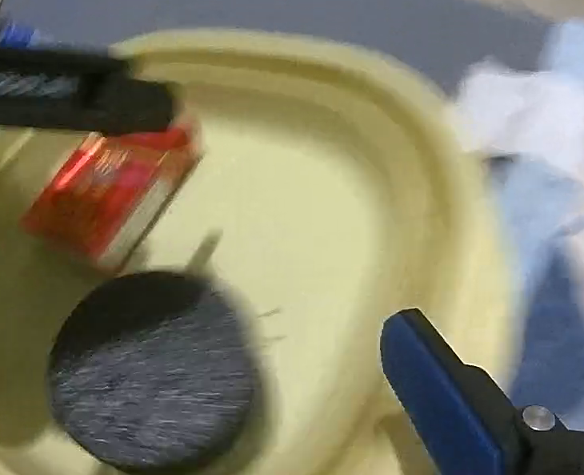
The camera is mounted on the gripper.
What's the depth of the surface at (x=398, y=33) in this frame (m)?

Approximately 0.412 metres.

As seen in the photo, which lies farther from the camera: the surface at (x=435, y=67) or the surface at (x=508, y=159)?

The surface at (x=435, y=67).

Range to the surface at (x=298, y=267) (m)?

Approximately 0.232 metres.

